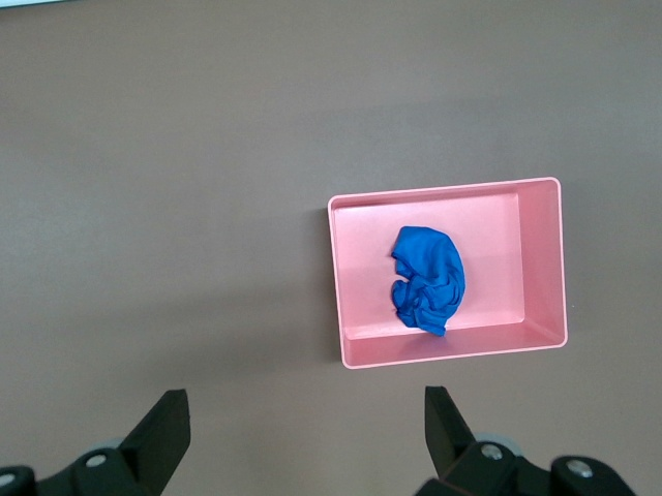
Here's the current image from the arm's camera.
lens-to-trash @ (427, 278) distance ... 25 inches
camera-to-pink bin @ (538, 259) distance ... 24 inches
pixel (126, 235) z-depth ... 25 inches
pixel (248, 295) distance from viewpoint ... 26 inches
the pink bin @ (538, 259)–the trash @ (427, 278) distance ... 7 inches
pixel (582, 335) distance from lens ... 26 inches
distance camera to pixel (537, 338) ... 24 inches
